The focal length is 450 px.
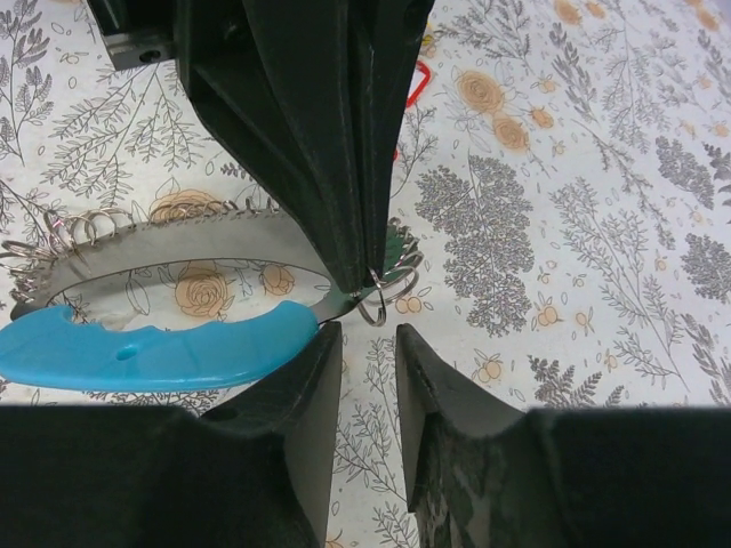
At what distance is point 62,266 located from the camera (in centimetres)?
20.8

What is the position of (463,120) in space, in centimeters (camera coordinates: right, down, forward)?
(6.8, -11.6, 32.6)

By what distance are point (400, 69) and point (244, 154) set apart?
5.9cm

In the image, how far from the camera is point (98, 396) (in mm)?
202

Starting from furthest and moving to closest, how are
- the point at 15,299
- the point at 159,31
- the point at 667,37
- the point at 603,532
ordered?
the point at 667,37 > the point at 15,299 > the point at 159,31 > the point at 603,532

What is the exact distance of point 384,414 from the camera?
237mm

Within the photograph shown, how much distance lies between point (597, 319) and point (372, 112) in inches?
10.04

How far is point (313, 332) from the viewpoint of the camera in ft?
0.47

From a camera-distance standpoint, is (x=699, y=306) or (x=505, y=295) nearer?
(x=505, y=295)

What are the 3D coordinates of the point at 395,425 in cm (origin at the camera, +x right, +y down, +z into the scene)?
(1.4, 7.8, 23.7)

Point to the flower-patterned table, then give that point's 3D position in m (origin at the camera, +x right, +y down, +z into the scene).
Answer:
(594, 228), at (0.165, -0.037, 0.327)

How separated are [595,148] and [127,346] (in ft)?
1.19

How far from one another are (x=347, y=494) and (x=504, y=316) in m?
0.14

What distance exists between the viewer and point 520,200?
12.43 inches

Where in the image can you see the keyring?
(382,313)

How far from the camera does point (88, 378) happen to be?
5.01 inches

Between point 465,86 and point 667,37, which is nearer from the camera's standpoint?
point 465,86

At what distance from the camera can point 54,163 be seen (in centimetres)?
23.2

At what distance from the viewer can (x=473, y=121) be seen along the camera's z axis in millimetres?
329
